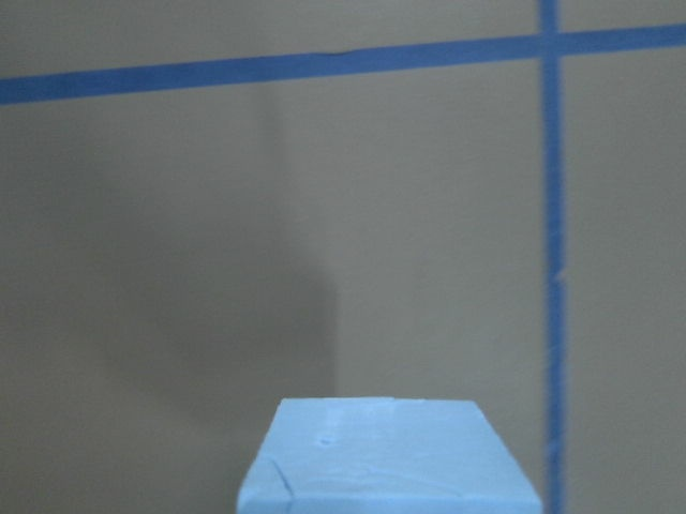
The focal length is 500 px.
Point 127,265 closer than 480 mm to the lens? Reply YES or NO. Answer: YES
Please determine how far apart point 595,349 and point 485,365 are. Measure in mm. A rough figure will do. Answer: ~57 mm
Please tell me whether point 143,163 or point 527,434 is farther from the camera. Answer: point 527,434
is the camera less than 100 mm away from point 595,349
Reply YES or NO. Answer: NO
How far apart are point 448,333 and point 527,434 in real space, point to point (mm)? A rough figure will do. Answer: ~67 mm
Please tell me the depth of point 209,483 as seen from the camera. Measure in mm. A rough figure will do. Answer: ~227 mm
